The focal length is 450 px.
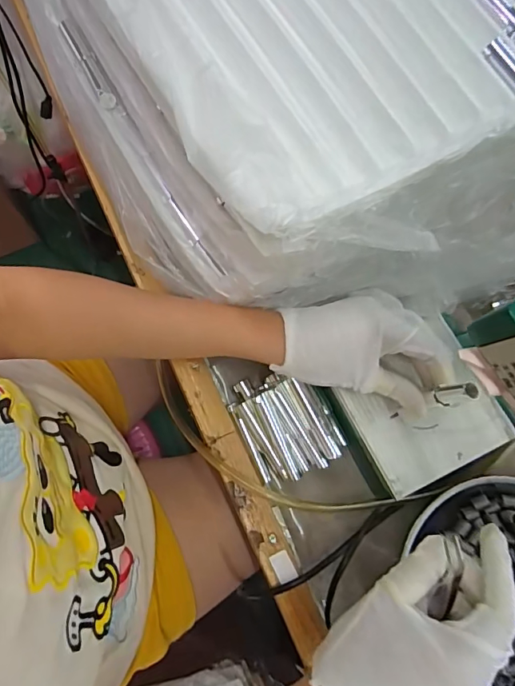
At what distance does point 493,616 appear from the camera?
0.987 ft

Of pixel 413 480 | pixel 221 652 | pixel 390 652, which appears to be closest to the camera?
pixel 390 652

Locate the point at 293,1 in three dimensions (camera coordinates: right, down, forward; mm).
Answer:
(22, -268, 339)

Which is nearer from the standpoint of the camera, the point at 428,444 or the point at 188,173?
the point at 188,173

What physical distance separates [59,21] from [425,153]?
36.7 centimetres

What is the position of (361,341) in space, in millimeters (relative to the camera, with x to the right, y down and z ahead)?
(69, -5, 357)

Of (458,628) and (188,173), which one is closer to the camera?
(458,628)

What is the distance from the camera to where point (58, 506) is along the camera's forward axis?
1.130 feet

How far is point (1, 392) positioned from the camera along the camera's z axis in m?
0.284

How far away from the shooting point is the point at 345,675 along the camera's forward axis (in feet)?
0.991

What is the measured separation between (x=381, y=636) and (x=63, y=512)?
240 millimetres

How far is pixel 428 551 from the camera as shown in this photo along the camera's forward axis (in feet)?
1.068

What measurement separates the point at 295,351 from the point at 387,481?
5.36 inches

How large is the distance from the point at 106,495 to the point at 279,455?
0.165 meters

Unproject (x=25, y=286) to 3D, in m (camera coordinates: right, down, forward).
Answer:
(-0.199, -0.049, 0.342)

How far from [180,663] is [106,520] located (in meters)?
0.287

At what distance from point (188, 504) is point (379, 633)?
0.867 feet

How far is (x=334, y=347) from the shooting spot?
1.170 feet

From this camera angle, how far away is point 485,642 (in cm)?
29.4

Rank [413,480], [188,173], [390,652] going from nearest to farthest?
[390,652]
[188,173]
[413,480]

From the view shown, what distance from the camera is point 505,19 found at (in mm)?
357

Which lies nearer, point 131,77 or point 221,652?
point 131,77

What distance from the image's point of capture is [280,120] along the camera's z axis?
0.299m
